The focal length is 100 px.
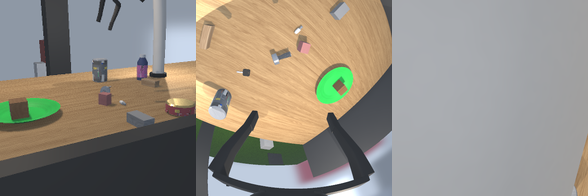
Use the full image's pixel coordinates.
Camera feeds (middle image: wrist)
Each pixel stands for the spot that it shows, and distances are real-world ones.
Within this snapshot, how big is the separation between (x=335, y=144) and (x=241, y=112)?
2.256ft

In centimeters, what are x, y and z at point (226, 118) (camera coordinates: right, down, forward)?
(-36.6, 10.9, 45.0)

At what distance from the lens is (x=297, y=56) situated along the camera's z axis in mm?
349

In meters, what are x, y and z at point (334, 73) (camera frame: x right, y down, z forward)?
(0.188, -0.112, 0.431)

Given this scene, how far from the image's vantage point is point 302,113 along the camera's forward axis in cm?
57.0

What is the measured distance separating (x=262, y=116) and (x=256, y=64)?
0.287m

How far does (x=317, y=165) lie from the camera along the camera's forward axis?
69.8 cm

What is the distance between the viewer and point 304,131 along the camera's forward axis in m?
0.724

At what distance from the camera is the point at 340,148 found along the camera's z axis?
63.4 centimetres

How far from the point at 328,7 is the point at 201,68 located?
51.9 cm

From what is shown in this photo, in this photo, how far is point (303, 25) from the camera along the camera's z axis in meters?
0.274

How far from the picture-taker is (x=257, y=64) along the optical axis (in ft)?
1.076

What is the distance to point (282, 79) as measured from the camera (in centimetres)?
39.5

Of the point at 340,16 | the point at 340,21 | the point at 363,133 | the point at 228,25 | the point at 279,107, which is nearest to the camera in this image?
the point at 228,25

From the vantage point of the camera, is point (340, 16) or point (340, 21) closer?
point (340, 16)

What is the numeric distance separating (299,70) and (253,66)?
178 mm

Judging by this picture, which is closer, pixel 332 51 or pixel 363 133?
pixel 332 51
